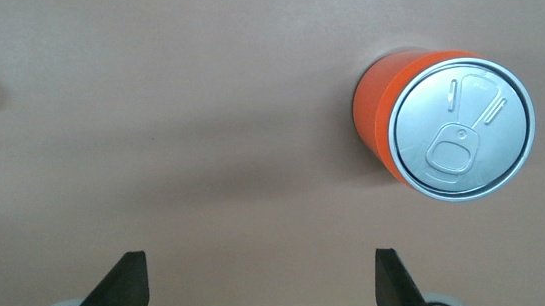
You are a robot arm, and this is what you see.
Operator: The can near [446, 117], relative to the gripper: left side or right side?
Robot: right
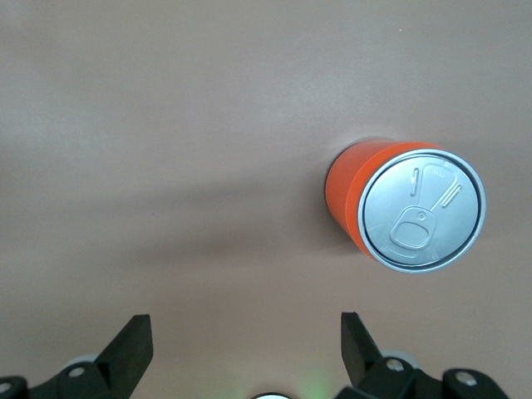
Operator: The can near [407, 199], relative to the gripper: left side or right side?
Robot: right
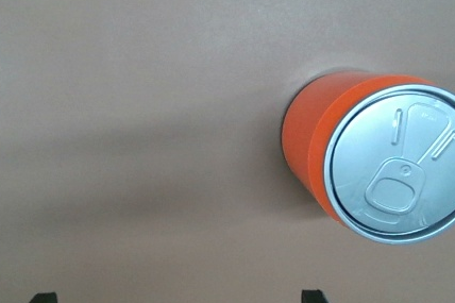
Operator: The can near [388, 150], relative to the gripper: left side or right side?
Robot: right
